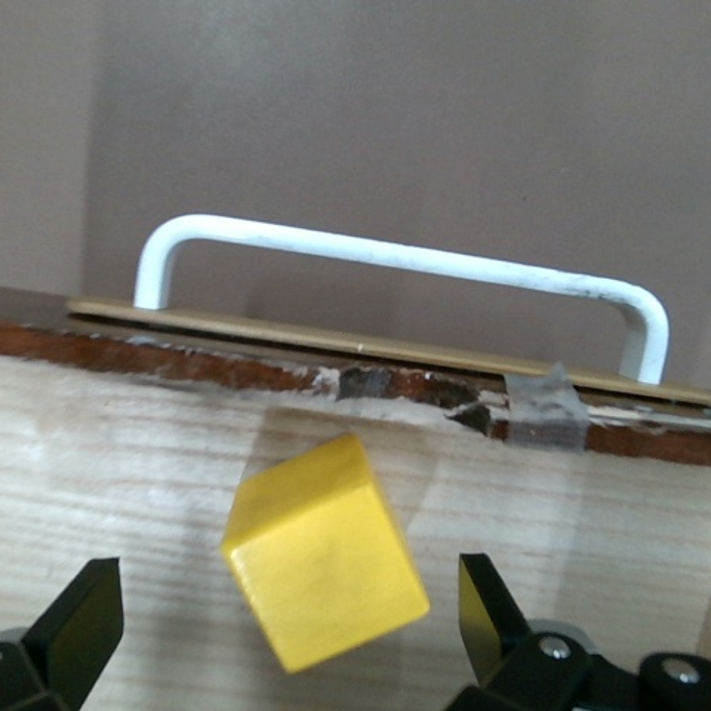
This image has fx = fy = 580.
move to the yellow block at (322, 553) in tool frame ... right 0.4 inches, up 0.1 inches and forward 0.1 inches
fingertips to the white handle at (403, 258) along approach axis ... 0.6 inches
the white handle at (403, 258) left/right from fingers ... right 1.3 inches
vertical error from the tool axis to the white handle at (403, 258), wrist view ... up 3.5 inches
